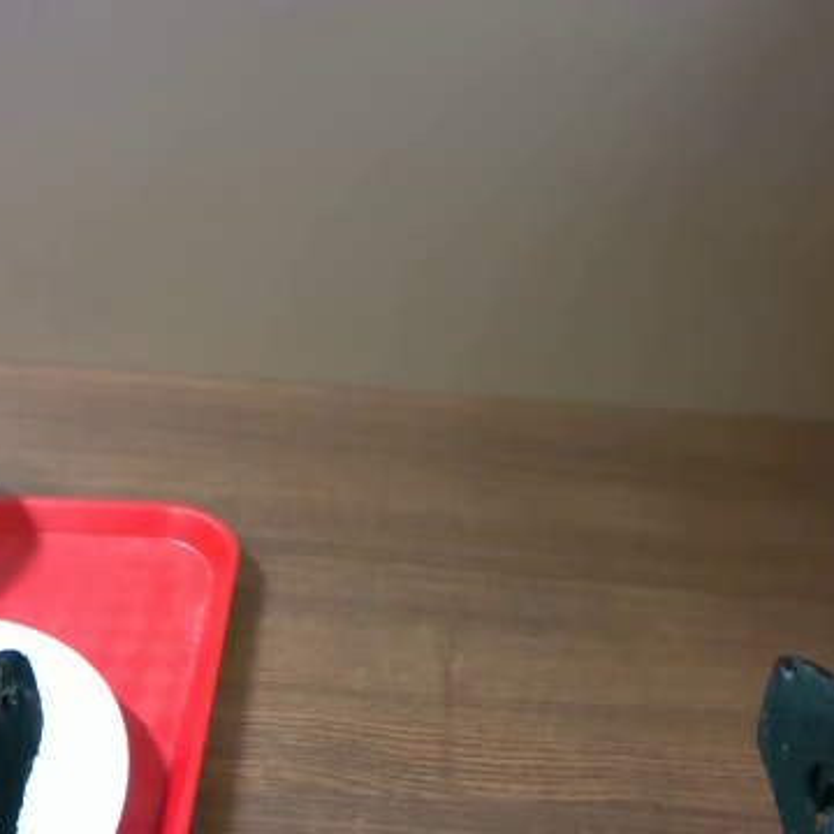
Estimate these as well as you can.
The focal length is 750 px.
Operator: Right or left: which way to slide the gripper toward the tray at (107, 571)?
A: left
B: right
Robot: A
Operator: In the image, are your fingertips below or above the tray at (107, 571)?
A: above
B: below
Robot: B
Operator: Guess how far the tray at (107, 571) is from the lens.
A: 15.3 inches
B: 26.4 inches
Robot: A
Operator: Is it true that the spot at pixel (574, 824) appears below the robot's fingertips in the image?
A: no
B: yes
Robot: B
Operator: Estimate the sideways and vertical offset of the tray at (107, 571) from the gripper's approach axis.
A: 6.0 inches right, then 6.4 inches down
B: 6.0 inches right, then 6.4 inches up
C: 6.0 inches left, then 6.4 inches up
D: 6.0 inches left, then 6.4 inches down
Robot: D
